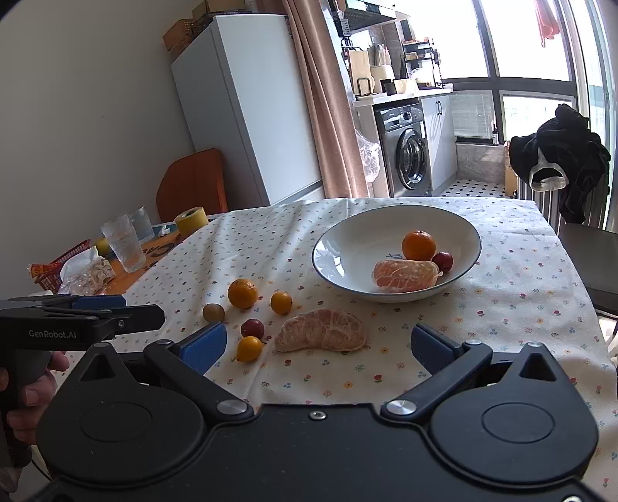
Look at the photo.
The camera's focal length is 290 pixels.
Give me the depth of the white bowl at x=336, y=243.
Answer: about 391mm
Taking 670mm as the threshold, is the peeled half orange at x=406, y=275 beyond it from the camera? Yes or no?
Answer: no
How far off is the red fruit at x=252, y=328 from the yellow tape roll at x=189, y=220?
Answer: about 448mm
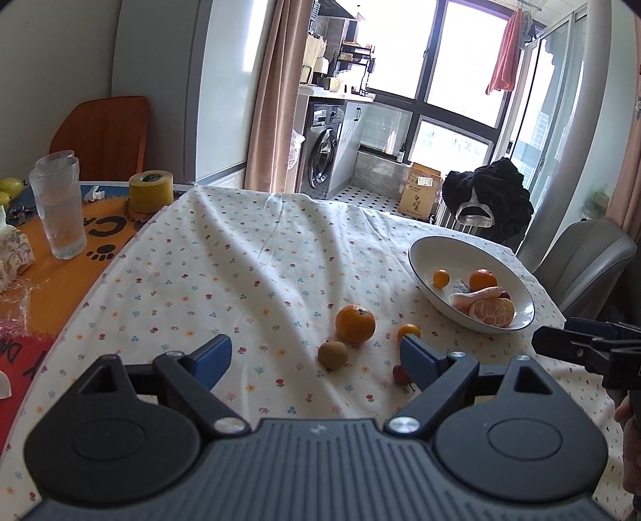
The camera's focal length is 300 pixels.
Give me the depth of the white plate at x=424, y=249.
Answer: about 419mm
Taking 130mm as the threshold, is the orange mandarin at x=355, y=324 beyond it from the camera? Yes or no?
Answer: yes
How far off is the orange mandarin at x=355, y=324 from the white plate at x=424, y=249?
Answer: about 203mm
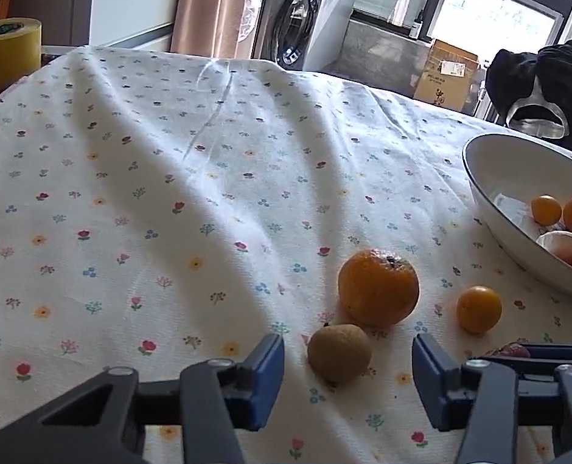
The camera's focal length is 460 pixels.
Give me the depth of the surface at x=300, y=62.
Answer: about 2064mm
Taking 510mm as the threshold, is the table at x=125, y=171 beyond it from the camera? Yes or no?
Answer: no
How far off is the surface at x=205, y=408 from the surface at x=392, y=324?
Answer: about 149mm
